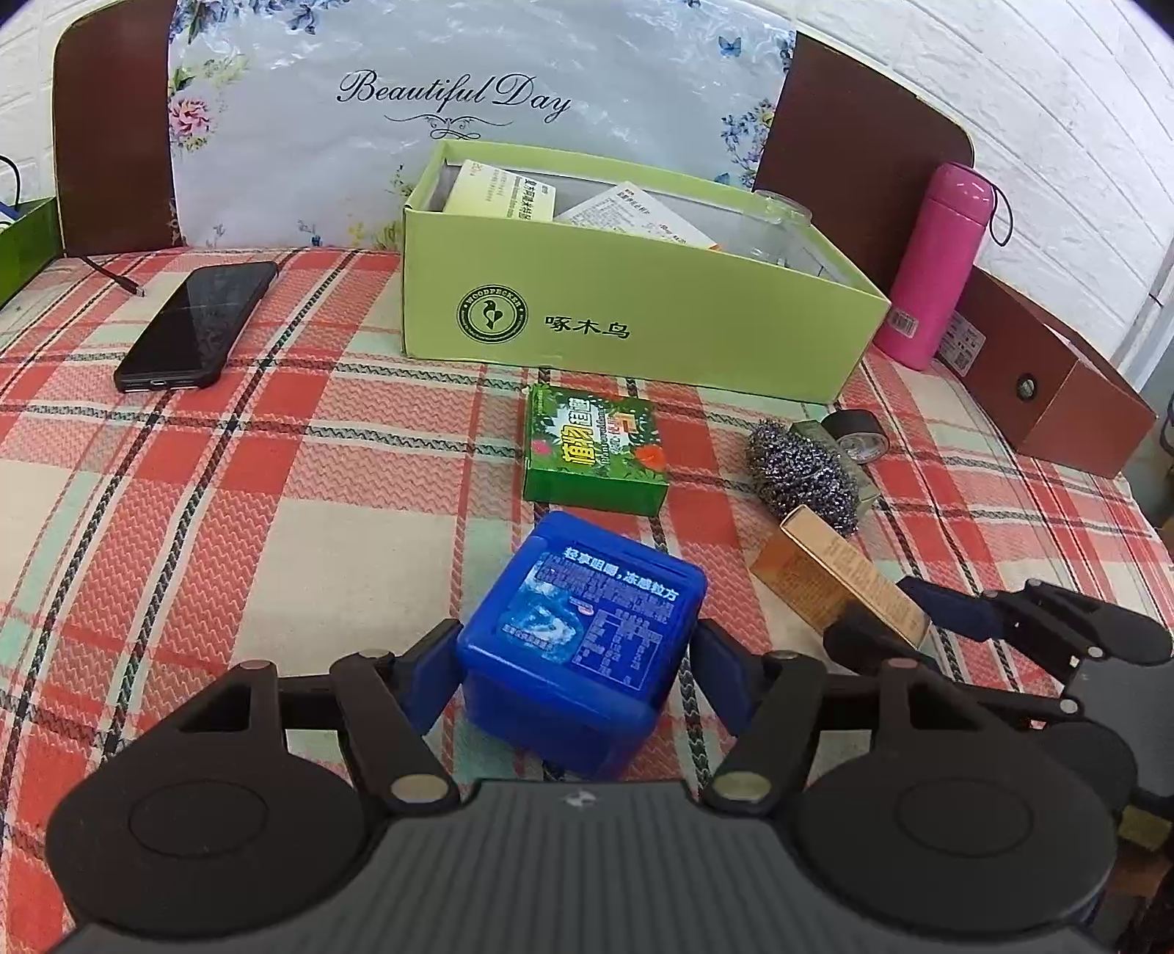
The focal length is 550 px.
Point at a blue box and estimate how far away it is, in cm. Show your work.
Pixel: (579, 660)
Endpoints: (478, 607), (671, 686)
Size in pixels = sqrt((671 - 478)^2 + (686 - 607)^2) = 209 px
Real size ≈ 4.9 cm
Depth = focal length * real size / size in pixels = 550 * 4.9 / 209 = 12.9 cm
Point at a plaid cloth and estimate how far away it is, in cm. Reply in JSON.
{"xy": [219, 514], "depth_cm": 19.2}
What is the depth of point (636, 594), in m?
0.135
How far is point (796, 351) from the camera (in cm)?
30.1
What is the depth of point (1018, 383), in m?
0.366
